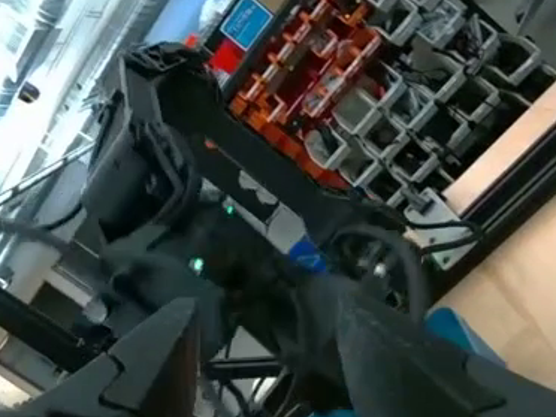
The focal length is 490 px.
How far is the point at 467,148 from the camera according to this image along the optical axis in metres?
2.150

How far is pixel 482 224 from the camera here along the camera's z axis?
0.574 m

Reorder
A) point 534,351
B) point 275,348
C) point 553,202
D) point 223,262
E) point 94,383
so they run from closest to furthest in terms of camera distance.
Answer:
point 94,383 < point 223,262 < point 275,348 < point 534,351 < point 553,202

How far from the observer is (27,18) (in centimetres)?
363.3

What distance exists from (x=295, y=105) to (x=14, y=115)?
3.198 meters

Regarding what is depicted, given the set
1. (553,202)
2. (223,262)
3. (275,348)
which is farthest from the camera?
(553,202)

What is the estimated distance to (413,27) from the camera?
77.18 inches

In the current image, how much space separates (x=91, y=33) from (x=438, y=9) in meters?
3.384

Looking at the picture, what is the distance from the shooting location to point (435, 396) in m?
0.067

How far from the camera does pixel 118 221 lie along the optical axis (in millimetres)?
299

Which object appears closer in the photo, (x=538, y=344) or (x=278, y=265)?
(x=278, y=265)

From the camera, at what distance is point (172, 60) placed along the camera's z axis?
0.495m

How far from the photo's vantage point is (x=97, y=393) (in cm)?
5.8

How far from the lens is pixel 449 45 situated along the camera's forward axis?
201.7cm

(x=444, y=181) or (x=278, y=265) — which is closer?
(x=278, y=265)

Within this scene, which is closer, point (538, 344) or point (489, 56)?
point (538, 344)

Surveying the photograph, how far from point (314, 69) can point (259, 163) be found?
1.710 meters

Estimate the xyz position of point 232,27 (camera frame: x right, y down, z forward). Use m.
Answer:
(-0.198, -0.756, 2.040)

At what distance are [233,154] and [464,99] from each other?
1.796 m

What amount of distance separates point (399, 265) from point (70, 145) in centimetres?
473.0

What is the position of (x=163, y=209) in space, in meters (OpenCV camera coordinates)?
(-0.068, 0.001, 0.280)

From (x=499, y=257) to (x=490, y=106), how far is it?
1.710 meters

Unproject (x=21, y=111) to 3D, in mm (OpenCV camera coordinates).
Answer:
(-2370, -903, 4234)
